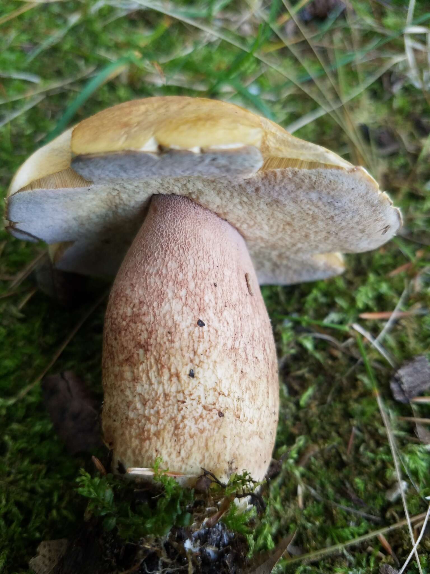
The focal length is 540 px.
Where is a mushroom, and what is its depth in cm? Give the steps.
Pixel: (193, 263)
Edges: (187, 100), (199, 473)
Apparent size = √((199 - 187)² + (473 - 100)²) = 373 px
Actual size ≈ 9.9 cm
Distance from the camera = focal length × actual size / apparent size = 540 × 9.9 / 373 = 14.3 cm
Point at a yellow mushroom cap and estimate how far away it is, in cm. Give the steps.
Pixel: (207, 171)
Edges: (18, 174), (399, 212)
Apparent size = √((399 - 18)² + (212 - 174)²) = 383 px
Actual size ≈ 9.9 cm
Distance from the camera = focal length × actual size / apparent size = 540 × 9.9 / 383 = 14.0 cm
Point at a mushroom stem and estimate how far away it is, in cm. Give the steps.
Pixel: (189, 349)
Edges: (178, 197), (194, 480)
Apparent size = √((194 - 178)² + (480 - 197)²) = 283 px
Actual size ≈ 7.6 cm
Distance from the camera = focal length × actual size / apparent size = 540 × 7.6 / 283 = 14.5 cm
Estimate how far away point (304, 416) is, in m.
0.189
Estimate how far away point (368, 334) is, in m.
0.202
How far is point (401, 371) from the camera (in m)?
0.191
